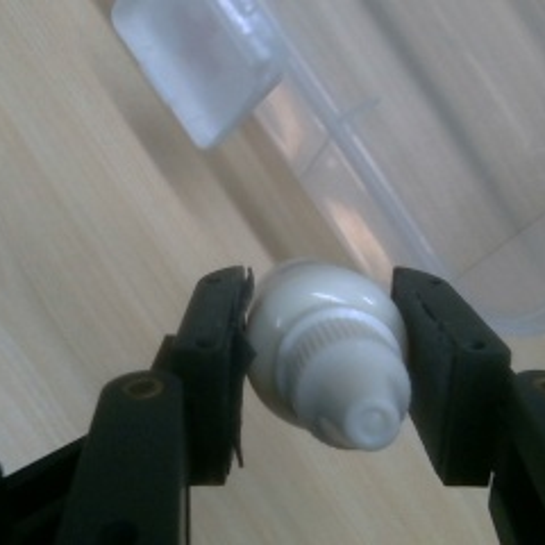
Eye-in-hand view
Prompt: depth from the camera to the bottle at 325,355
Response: 7.7 cm.

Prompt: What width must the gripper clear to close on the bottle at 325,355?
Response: 2.6 cm.

